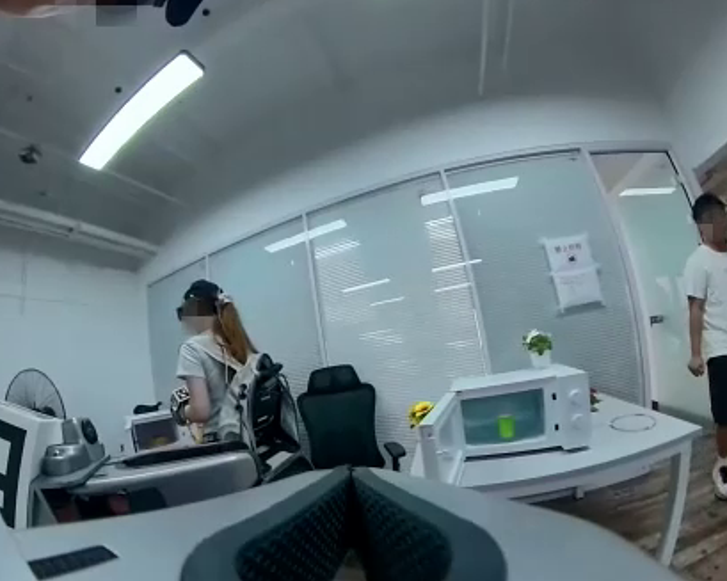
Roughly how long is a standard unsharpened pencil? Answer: A standard unsharpened pencil is about 19 centimetres long.
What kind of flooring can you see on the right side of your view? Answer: The floor has a wood-plank look.
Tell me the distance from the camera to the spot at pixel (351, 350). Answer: I'd say 4.54 m.
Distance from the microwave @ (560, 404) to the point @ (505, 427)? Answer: ~0.50 m
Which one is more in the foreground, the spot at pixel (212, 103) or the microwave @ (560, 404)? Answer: It's the microwave @ (560, 404).
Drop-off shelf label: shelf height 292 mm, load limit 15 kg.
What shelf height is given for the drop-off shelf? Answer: 292 mm
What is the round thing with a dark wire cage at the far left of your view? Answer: It looks like an electric fan.
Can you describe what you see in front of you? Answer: I see a room with tables, a black office chair, an open white microwave, a person with long hair on the left and another person in a white top on the right.
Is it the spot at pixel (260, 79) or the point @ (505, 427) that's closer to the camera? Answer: That's the point @ (505, 427).
